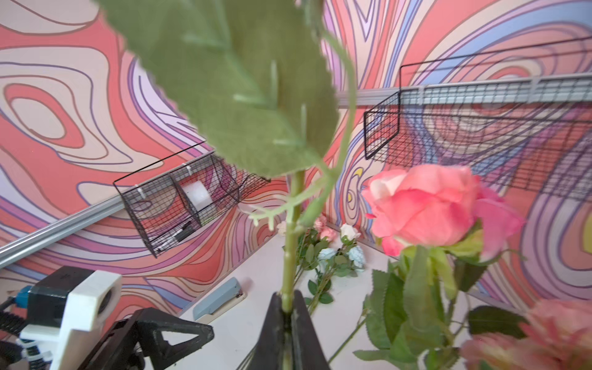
Operator: nearer the camera? the spot at (335, 190) or the spot at (391, 162)
Tell me briefly.
Robot: The spot at (391, 162) is nearer.
Operator: nearer the camera? the spot at (503, 18) or the spot at (249, 255)
Tell me briefly.
Robot: The spot at (503, 18) is nearer.
Operator: How far into the scene is the spot at (40, 44), counting from the camera in centimetres? Tell me briefly.
Robot: Roughly 38.9 centimetres.
Operator: In the actual world, the spot at (109, 201) is how far from the spot at (335, 190) in centimetres? Tell me briefly.
Robot: About 66.9 centimetres, straight-line.
Operator: The spot at (45, 241) — depth in centimetres? Tell me briefly.
Robot: Depth: 43.7 centimetres.
Operator: Range to the spot at (109, 201) in centimetres? Tell me briefly.
Robot: 49.2 centimetres, roughly.
Operator: What's the distance between the spot at (45, 241) and the spot at (503, 18) in centimetres? Tell me briefly.
Robot: Just about 94.5 centimetres.
